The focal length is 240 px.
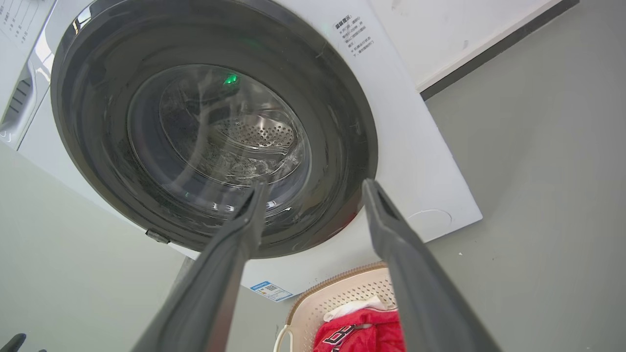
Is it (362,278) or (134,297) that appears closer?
(362,278)

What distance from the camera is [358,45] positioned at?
30.3cm

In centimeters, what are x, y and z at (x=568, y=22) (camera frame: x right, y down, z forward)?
(83.5, -48.7, 72.5)

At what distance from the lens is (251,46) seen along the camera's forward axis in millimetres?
275

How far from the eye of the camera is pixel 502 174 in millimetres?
575

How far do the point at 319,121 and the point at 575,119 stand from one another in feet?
2.112

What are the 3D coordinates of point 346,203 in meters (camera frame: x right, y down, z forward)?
(0.062, 0.054, 0.419)

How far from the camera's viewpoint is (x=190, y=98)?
0.379 m

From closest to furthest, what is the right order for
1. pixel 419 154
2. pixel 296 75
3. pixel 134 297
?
pixel 296 75
pixel 419 154
pixel 134 297

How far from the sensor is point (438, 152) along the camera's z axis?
15.88 inches

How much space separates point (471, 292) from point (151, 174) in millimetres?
654

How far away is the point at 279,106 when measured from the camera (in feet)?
1.202

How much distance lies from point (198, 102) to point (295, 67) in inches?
7.54

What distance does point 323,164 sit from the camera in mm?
390

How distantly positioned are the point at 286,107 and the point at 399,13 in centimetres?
71.7

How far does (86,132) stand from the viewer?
1.176 feet

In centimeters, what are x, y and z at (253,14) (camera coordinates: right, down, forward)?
(-5.9, -16.5, 24.9)

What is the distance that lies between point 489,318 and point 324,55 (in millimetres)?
526

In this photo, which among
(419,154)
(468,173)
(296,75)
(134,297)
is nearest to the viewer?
(296,75)

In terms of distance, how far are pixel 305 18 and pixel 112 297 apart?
146.9 cm

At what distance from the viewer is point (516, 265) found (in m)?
0.445

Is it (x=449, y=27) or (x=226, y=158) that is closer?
(x=226, y=158)

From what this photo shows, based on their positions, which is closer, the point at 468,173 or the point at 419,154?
the point at 419,154
